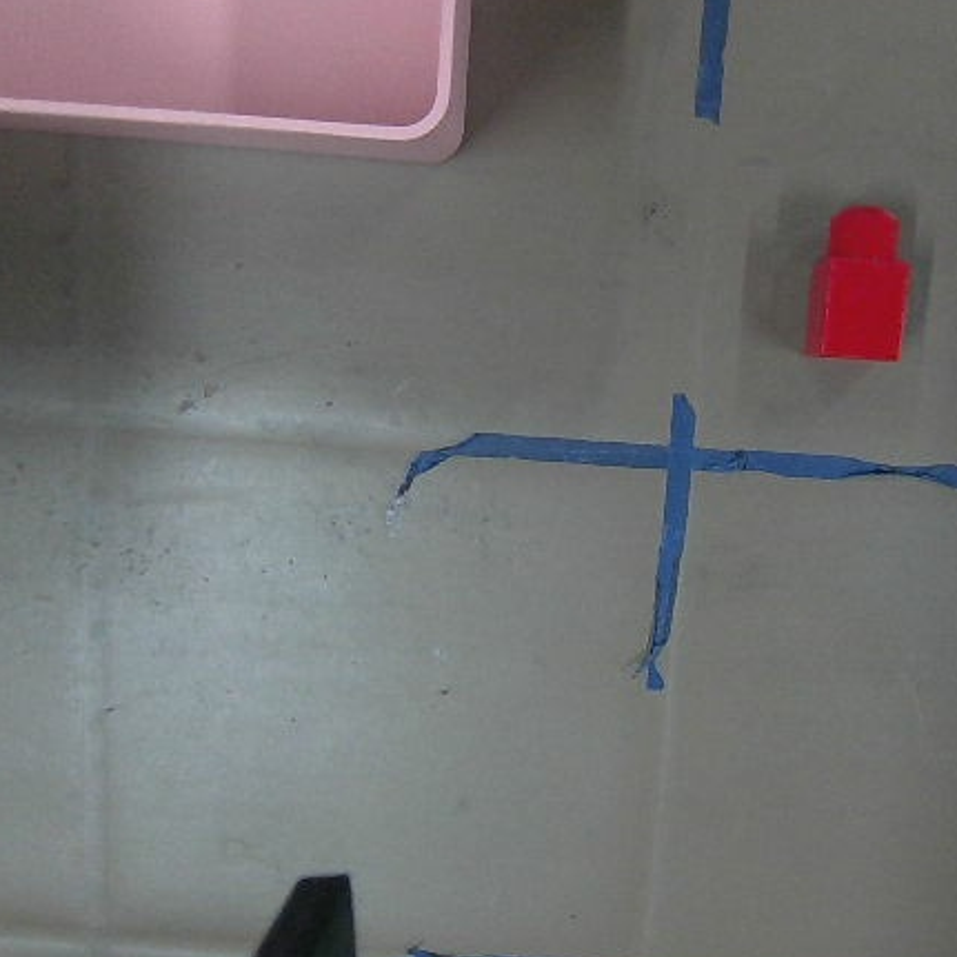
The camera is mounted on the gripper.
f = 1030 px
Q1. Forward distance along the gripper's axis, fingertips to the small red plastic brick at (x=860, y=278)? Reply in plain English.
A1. Along where the gripper points, the separation between its tips and the small red plastic brick at (x=860, y=278) is 0.244 metres.

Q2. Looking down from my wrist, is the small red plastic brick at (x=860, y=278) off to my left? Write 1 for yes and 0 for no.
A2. 0

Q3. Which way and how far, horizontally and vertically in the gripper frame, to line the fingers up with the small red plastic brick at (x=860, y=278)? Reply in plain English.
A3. The sideways and vertical offset from the gripper's axis to the small red plastic brick at (x=860, y=278) is 0.090 metres right and 0.123 metres up.

